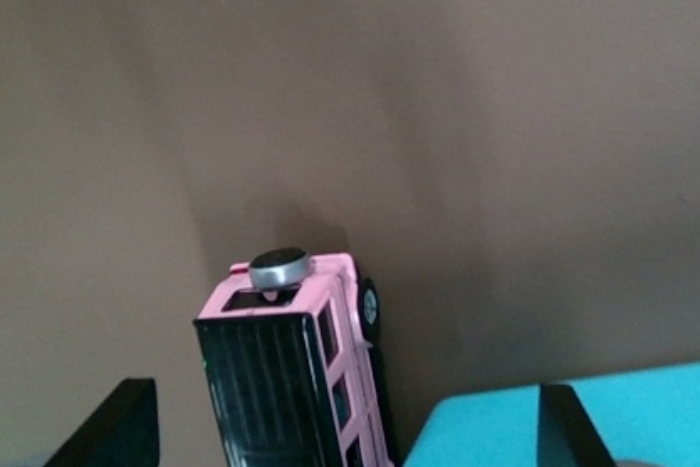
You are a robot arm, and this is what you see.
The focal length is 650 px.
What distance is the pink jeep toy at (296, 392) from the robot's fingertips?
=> About 36 mm
